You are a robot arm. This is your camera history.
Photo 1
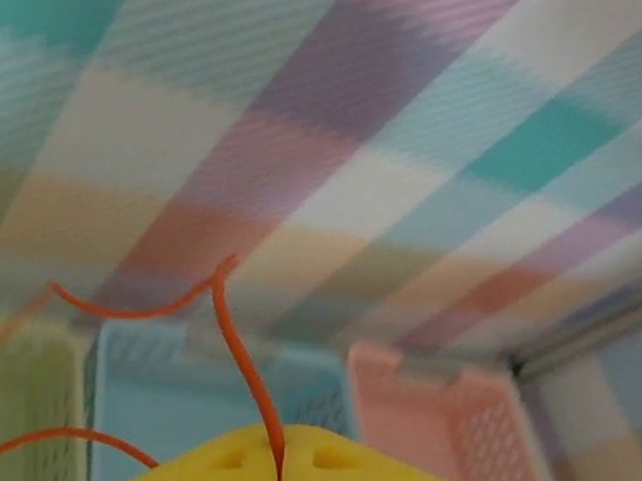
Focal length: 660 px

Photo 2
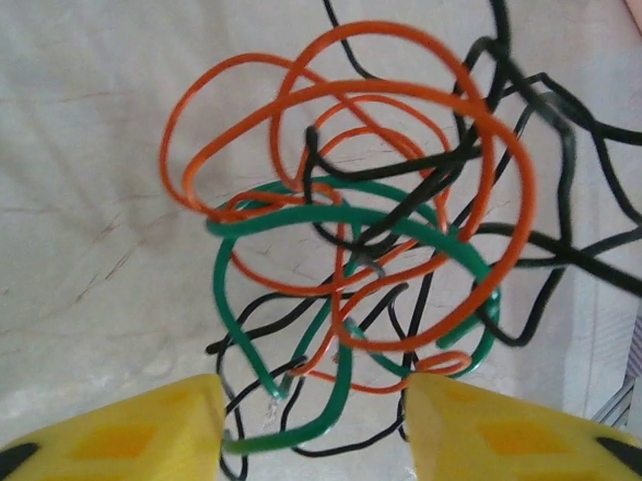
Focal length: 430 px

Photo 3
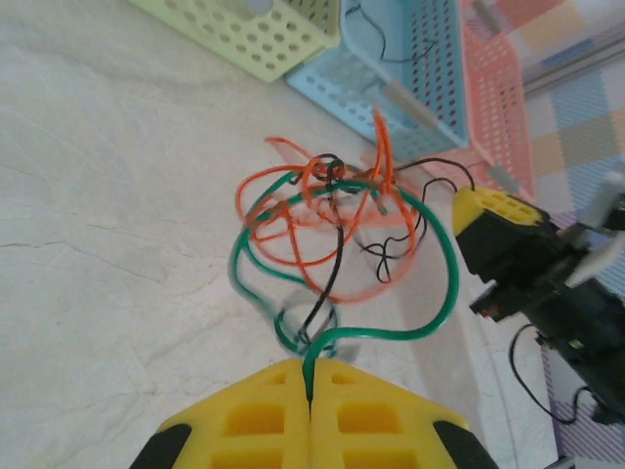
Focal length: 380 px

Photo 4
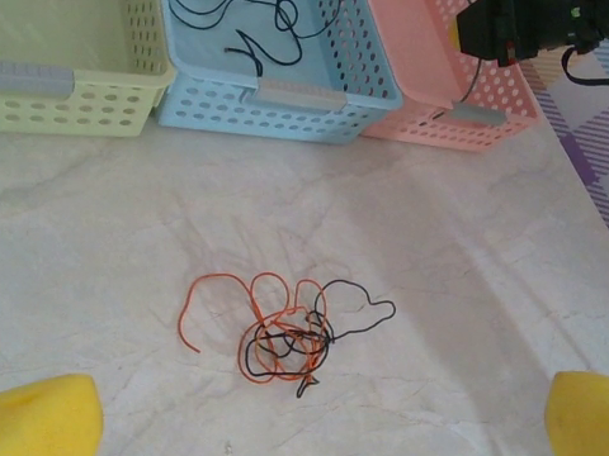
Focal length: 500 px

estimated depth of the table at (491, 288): 20.1 inches
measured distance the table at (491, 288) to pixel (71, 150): 16.1 inches
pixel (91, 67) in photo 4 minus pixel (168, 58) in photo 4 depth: 2.4 inches
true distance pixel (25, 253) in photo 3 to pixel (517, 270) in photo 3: 12.5 inches
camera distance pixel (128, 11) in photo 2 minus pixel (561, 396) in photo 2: -11.6 inches
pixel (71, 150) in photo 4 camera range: 14.5 inches
